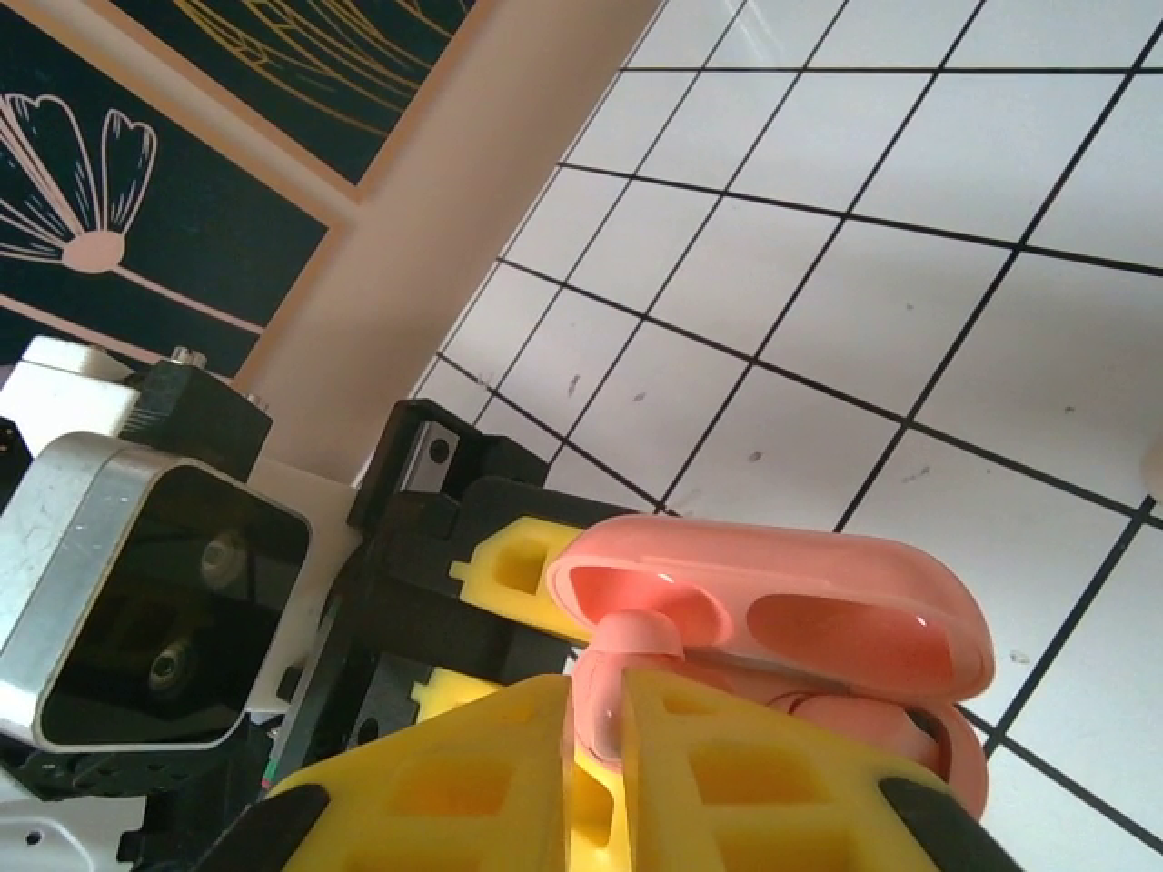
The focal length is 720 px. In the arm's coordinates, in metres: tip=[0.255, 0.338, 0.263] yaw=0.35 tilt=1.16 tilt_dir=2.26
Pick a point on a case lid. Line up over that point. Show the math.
Case lid: at (736, 589)
Going straight down, the gripper lands at: (629, 718)
Gap right in the image ≈ 0.019 m
Gap up in the image ≈ 0.013 m
Image right, in the arm's axes = (cos(yaw), sin(yaw)) = (cos(0.35), sin(0.35)) = (0.939, 0.343)
Image up, in the arm's axes = (-sin(yaw), cos(yaw)) = (-0.343, 0.939)
Move = gap right × image right + gap up × image up = 0.019 × (0.939, 0.343) + 0.013 × (-0.343, 0.939) = (0.013, 0.019) m
New position = tip + move = (0.255, 0.338) + (0.013, 0.019) = (0.268, 0.357) m
Distance to move = √(0.013² + 0.019²) = 0.023 m
Already lined up (within 0.02 m)? 0.023 ≥ 0.02, so no
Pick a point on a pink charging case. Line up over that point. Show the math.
Pink charging case: at (842, 631)
Going straight down, the gripper lands at: (629, 718)
Gap right in the image ≈ 0.027 m
Gap up in the image ≈ 0.010 m
Image right, in the arm's axes = (cos(yaw), sin(yaw)) = (cos(0.35), sin(0.35)) = (0.939, 0.343)
Image up, in the arm's axes = (-sin(yaw), cos(yaw)) = (-0.343, 0.939)
Move = gap right × image right + gap up × image up = 0.027 × (0.939, 0.343) + 0.010 × (-0.343, 0.939) = (0.022, 0.019) m
New position = tip + move = (0.255, 0.338) + (0.022, 0.019) = (0.277, 0.357) m
Distance to move = √(0.022² + 0.019²) = 0.029 m
Already lined up (within 0.02 m)? 0.029 ≥ 0.02, so no
